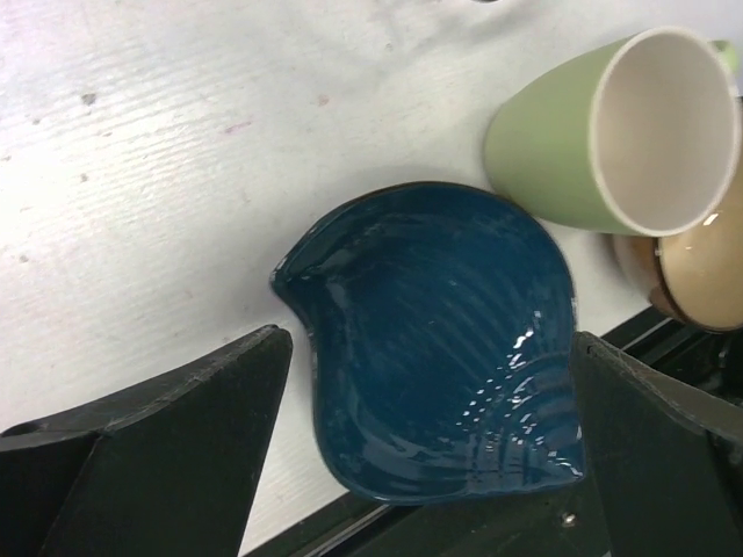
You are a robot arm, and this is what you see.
Question: With a left-right mirroring error, which side of the gripper would the mug show up on in the camera image, left or right?
Answer: left

Question: If the mug is the target, which direction of camera turn would correct the aim, left or right?
Answer: right

